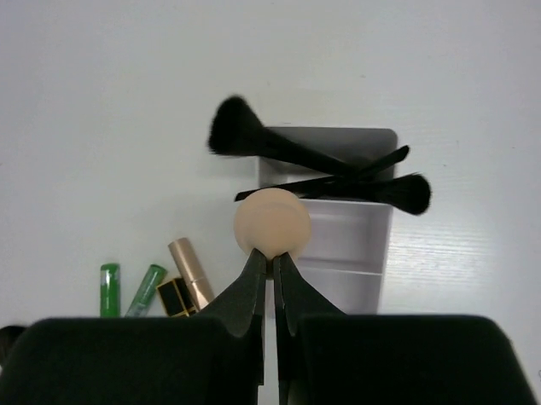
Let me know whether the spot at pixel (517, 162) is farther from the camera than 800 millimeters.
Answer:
Nope.
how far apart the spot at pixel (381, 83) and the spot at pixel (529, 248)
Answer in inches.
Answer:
Approximately 8.5 inches.
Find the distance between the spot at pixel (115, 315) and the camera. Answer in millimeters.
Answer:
Approximately 370 millimeters.
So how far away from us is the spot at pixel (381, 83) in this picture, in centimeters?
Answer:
Approximately 35.0 centimeters.
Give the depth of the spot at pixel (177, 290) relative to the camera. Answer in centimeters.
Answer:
Approximately 34.7 centimeters.
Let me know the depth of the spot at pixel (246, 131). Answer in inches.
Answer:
Approximately 8.2 inches.
